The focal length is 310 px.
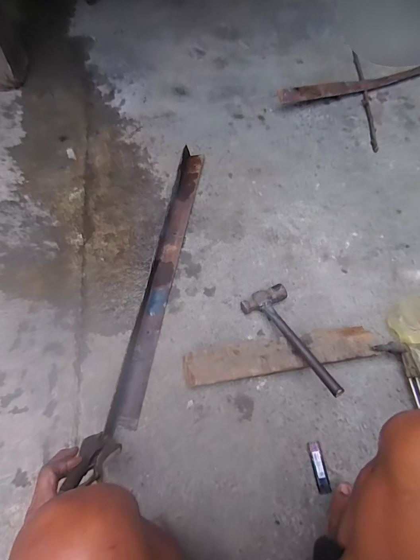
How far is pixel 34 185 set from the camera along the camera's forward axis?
84.6 cm

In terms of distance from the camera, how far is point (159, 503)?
551 millimetres

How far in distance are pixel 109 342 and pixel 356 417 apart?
532 mm

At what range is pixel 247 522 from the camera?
0.545 metres

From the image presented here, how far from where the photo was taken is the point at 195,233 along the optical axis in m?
0.796

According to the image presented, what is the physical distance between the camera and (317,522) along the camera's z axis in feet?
1.795

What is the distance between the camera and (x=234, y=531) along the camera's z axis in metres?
0.540

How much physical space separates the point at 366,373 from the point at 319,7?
4.736 ft

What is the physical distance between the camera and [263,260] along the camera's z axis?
2.533 ft

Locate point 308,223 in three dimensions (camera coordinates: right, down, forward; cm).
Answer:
(25.8, -14.7, 81.5)

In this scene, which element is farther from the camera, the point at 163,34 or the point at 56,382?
the point at 163,34

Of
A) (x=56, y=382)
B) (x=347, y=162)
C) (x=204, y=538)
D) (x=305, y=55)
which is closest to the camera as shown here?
(x=204, y=538)

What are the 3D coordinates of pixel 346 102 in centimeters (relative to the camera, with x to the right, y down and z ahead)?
(44.1, -57.4, 101.1)

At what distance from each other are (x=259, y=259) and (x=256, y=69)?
2.420 feet

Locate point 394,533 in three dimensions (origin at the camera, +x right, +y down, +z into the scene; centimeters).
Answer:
(15.5, 21.3, 26.3)

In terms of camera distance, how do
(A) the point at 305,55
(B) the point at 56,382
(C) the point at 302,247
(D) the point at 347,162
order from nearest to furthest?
(B) the point at 56,382 < (C) the point at 302,247 < (D) the point at 347,162 < (A) the point at 305,55

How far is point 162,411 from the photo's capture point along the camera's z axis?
62.0 cm

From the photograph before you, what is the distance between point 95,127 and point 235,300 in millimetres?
690

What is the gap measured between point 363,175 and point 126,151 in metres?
0.681

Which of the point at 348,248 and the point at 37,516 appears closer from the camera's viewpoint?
the point at 37,516

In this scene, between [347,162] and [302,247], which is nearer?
[302,247]

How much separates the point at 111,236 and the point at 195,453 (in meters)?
0.528

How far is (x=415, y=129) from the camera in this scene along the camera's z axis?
96.9 centimetres
